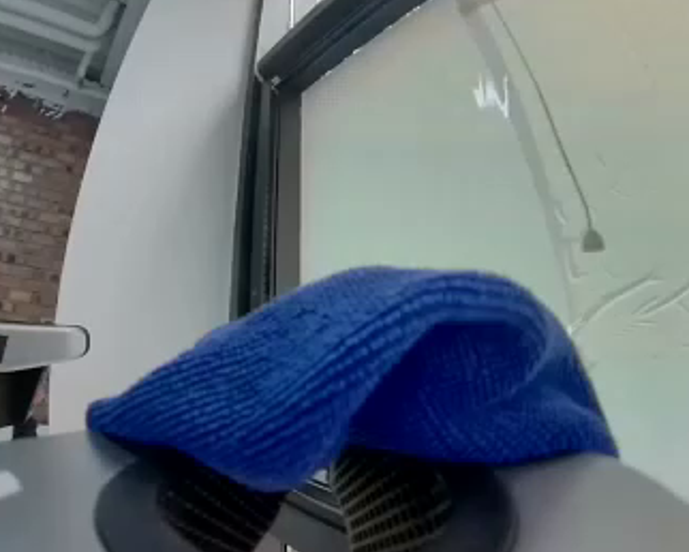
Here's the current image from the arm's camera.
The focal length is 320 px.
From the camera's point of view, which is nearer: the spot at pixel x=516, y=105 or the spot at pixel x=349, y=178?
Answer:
spot at pixel x=516, y=105
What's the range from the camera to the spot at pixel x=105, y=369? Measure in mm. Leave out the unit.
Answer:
371
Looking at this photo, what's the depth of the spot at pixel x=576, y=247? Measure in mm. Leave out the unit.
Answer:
292
